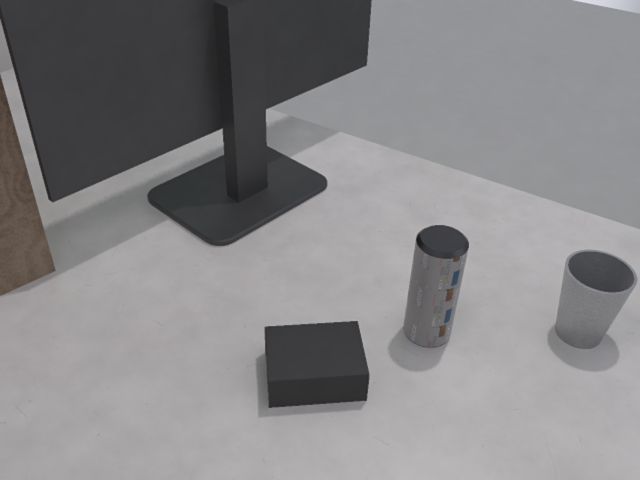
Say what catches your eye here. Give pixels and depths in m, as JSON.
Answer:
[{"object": "monitor", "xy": [177, 93], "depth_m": 0.797}, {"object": "can", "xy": [435, 285], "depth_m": 0.675}]

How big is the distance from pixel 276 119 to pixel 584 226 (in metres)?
0.525

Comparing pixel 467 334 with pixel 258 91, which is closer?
pixel 467 334

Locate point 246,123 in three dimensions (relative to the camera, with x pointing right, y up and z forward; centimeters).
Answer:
(-9.5, 15.1, 86.8)

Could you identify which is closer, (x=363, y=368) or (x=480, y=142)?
(x=363, y=368)

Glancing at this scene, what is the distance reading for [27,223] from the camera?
0.761 m

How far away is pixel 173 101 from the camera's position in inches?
31.40

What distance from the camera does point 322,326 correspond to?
700 mm

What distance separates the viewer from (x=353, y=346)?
67.8 cm

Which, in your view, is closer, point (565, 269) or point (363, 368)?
point (363, 368)

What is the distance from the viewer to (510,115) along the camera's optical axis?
127.37 inches

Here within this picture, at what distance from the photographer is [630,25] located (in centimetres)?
426.4

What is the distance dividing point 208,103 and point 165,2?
144 millimetres

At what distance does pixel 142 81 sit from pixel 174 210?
208 millimetres

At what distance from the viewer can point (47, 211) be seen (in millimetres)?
915

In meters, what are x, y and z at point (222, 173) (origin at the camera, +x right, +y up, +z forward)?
(-0.143, 0.098, 0.985)

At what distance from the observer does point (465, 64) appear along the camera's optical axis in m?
3.706

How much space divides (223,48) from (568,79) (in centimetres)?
319.9
